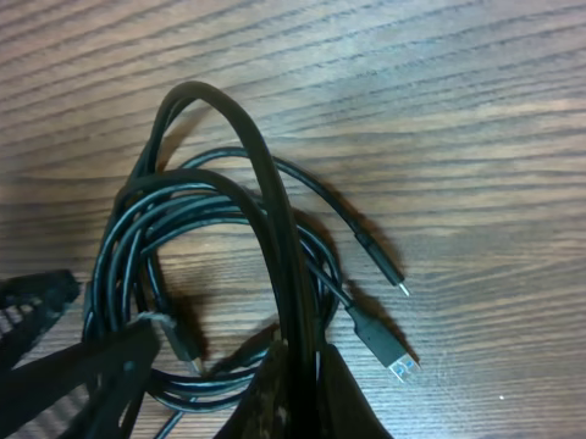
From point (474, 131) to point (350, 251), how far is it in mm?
77

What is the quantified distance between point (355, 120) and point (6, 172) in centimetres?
17.9

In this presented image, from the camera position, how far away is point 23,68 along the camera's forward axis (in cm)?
19.6

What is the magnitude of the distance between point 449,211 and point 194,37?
0.459 feet

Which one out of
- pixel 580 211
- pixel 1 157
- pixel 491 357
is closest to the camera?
pixel 580 211

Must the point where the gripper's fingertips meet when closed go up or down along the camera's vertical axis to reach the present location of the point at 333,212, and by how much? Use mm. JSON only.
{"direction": "up", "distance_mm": 38}

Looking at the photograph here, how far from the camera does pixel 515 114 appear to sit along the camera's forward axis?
16.4 centimetres

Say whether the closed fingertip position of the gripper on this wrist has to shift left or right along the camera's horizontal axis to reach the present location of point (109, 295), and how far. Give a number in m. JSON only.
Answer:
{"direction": "left", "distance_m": 0.091}

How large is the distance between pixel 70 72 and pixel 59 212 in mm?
70

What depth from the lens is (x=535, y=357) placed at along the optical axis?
18.4cm

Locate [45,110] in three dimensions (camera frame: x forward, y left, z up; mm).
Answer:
(199, 120, 53)

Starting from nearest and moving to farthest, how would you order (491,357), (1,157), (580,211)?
(580,211) → (491,357) → (1,157)

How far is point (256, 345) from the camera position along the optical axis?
0.677 feet

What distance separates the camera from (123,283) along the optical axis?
0.633ft

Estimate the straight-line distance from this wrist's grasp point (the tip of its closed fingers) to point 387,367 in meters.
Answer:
0.12

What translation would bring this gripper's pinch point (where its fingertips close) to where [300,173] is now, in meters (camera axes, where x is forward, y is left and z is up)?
(0.087, 0.001, 0.055)

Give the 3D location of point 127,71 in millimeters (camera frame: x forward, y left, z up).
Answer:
(188, 77, 69)

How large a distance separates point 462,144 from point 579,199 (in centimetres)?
5.7

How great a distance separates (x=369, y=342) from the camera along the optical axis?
0.19 m

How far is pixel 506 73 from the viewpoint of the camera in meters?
0.16

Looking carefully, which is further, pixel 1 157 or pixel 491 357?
pixel 1 157

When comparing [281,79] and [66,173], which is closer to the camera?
[281,79]

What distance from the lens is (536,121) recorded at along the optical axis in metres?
0.16

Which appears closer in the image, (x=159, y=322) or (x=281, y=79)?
(x=281, y=79)

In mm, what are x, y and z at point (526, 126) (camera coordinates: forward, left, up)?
(164, -101, 40)

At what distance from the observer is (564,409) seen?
0.613 feet

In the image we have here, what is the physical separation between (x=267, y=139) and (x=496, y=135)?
3.99 inches
